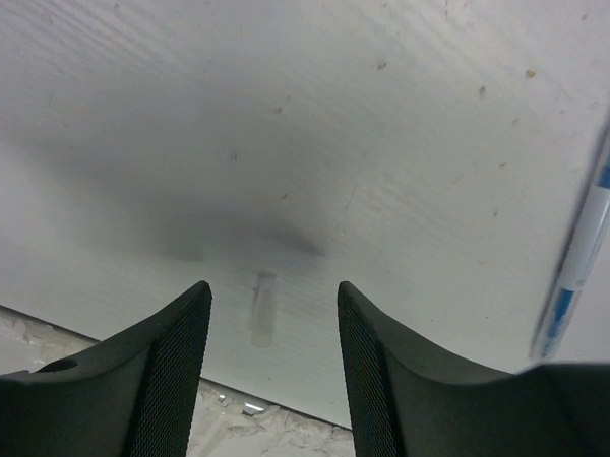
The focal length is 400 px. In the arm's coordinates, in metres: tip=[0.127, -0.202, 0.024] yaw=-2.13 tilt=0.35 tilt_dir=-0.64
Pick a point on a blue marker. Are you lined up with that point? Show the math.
Blue marker: pixel (593, 222)
Spot straight below the gripper: (269, 277)
Offset right in the picture: about 0.134 m
Offset up in the picture: about 0.026 m
Picture right, in the arm's axes = (cos(yaw), sin(yaw)) = (cos(-2.13), sin(-2.13)) = (-0.531, -0.848)
Picture up, in the arm's axes = (-sin(yaw), cos(yaw)) = (0.848, -0.531)
Move = offset right * picture right + offset up * picture up = 0.134 * (-0.531, -0.848) + 0.026 * (0.848, -0.531) = (-0.049, -0.127) m
New position = tip + move = (0.127, -0.202) + (-0.049, -0.127) = (0.078, -0.329) m
Length of the move = sqrt((-0.049)^2 + (-0.127)^2) = 0.136 m
Lined up (within 0.02 m)? 0.136 >= 0.02, so no
